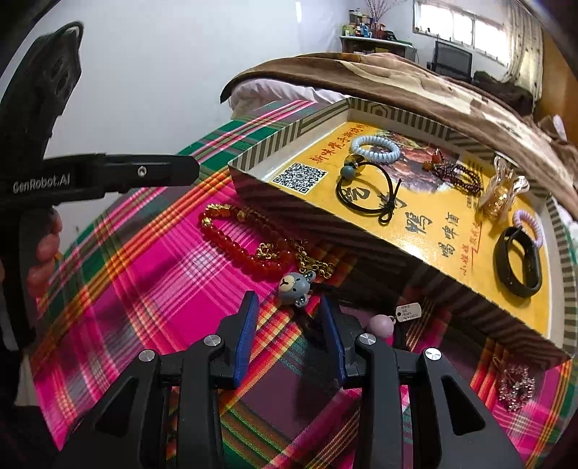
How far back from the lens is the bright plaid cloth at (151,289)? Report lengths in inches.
5.6 in
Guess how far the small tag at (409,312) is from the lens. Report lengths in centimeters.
10.9 cm
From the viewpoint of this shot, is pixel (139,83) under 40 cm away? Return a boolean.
False
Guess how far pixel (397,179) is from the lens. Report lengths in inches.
7.2 in
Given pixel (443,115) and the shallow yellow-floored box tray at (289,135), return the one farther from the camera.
Pixel (443,115)
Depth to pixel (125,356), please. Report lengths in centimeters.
10.8 cm
